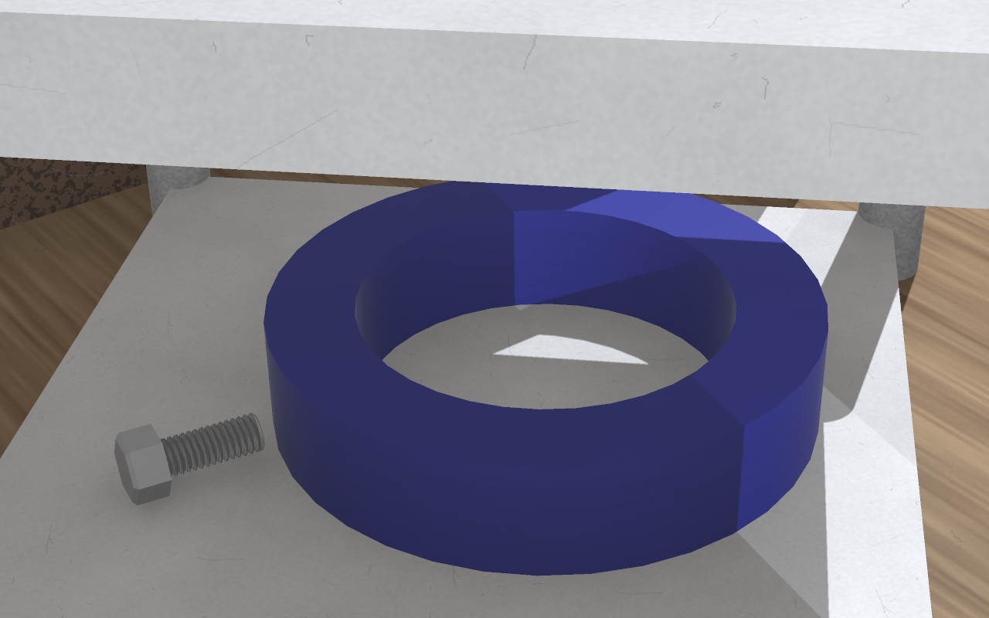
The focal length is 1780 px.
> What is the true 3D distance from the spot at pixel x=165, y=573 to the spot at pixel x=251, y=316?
0.088 m
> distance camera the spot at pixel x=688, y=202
0.391 m from the camera.
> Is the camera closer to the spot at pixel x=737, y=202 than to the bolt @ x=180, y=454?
nope
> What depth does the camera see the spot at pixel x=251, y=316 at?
0.399 m.
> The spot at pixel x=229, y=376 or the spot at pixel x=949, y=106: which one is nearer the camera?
That's the spot at pixel x=949, y=106.
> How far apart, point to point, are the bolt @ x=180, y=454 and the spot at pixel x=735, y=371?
Looks like 0.106 m.
